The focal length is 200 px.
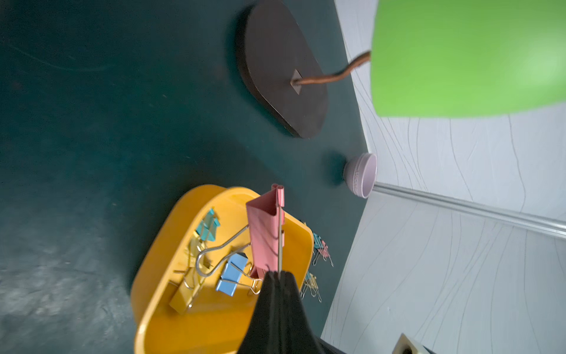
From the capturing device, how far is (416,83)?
102mm

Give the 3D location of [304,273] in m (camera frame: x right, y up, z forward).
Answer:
(0.040, -0.155, 0.324)

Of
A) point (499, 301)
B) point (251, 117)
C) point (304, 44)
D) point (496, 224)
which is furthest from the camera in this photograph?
point (496, 224)

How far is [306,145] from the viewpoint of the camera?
0.38m

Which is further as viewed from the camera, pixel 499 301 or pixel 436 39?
pixel 499 301

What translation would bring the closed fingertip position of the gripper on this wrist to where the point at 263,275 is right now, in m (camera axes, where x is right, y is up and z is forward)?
(-0.012, -0.015, 0.038)

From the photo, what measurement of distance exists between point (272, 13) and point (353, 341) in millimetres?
814

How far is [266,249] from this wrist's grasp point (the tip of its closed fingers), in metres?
0.02

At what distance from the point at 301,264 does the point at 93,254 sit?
26.6cm

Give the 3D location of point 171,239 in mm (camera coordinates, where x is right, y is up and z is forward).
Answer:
(-94, -55, 171)

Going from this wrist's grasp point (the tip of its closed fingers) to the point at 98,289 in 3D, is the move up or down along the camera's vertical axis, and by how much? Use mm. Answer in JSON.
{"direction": "down", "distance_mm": 47}

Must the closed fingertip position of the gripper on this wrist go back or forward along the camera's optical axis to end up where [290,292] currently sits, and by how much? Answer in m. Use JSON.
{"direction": "back", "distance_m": 0.018}

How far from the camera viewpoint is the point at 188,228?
162mm

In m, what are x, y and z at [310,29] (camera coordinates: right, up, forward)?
(0.050, 0.222, 0.331)

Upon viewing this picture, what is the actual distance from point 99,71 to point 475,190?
853mm

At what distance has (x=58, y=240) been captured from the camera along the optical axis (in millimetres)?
150

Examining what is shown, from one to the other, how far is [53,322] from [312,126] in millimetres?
357

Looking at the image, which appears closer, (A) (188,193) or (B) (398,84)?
(B) (398,84)

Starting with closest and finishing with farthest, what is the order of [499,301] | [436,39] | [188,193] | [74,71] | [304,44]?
[436,39], [74,71], [188,193], [304,44], [499,301]

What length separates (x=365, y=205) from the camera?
0.73 metres

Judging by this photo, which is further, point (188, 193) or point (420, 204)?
point (420, 204)

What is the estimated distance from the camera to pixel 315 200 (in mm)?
445

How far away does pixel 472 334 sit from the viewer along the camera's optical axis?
0.52 metres

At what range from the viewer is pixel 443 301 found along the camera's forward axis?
0.57m

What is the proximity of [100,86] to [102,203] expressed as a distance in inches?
3.46

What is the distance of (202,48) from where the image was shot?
0.21 metres

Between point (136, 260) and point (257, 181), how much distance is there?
0.537 ft
